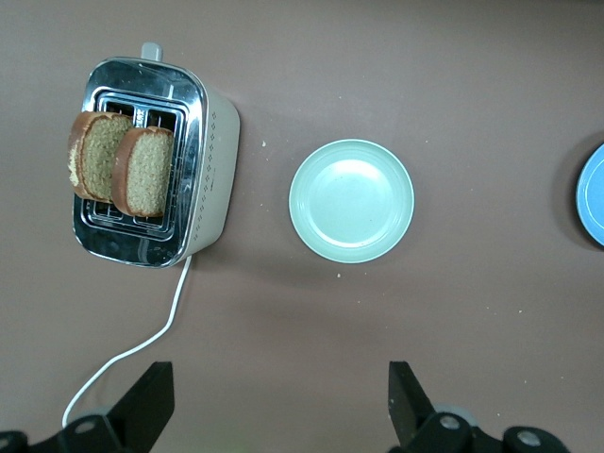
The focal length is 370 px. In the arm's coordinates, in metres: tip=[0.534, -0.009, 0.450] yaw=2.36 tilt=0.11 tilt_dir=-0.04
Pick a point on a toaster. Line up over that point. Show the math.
Toaster: pixel (162, 94)
Where the gripper would land: (321, 223)
Error right in the picture ≈ -0.176 m
Error up in the picture ≈ 0.179 m
Picture right, in the arm's axes = (cos(yaw), sin(yaw)) = (cos(2.36), sin(2.36)) = (-0.710, 0.704)
Picture up, in the arm's axes = (-sin(yaw), cos(yaw)) = (-0.704, -0.710)
Move = error right × picture right + error up × picture up = -0.176 × (-0.710, 0.704) + 0.179 × (-0.704, -0.710) = (-0.001, -0.251) m
Target = tip + move = (0.534, -0.009) + (-0.001, -0.251) = (0.533, -0.260) m
Length of the move = √((-0.001)² + (-0.251)²) = 0.251 m
Already lined up (within 0.02 m)? 0.251 ≥ 0.02, so no
